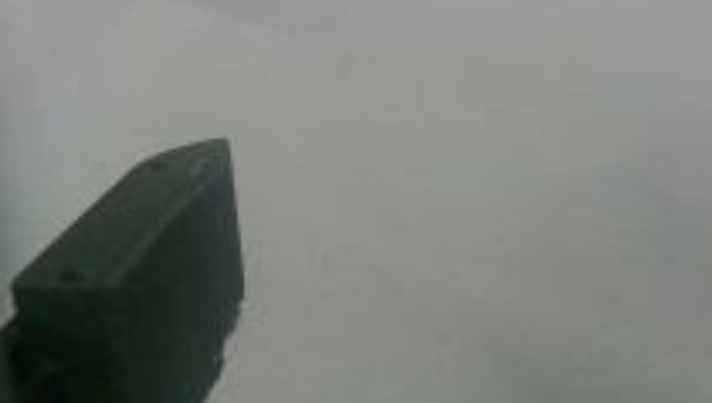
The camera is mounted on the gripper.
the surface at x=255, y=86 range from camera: 186mm
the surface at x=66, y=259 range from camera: 74mm
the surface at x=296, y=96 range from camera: 183mm
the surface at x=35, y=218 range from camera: 174mm
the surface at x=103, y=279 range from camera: 70mm
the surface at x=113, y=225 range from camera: 80mm
